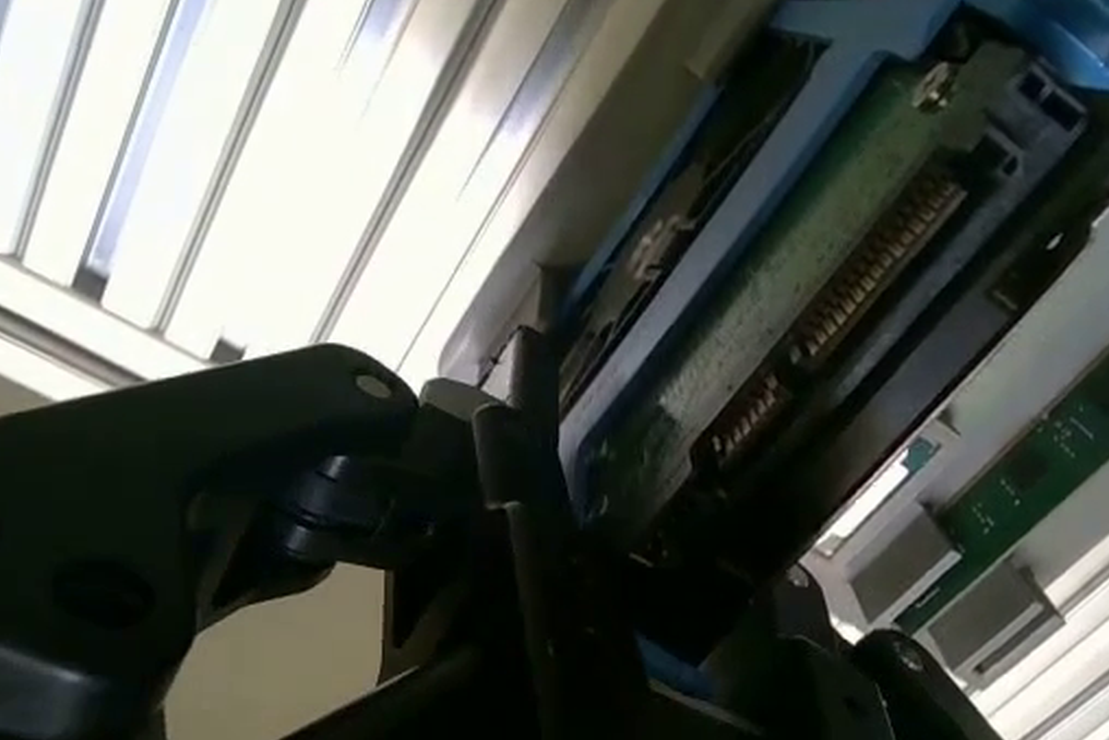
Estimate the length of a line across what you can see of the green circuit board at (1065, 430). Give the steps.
Actual size: about 2.2 cm
Edge pixels: (1048, 410), (1098, 467)
Size in pixels = sqrt((1098 - 1048)^2 + (467 - 410)^2) = 76 px
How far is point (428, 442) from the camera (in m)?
0.12
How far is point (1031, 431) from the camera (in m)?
0.25
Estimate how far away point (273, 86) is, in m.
0.21
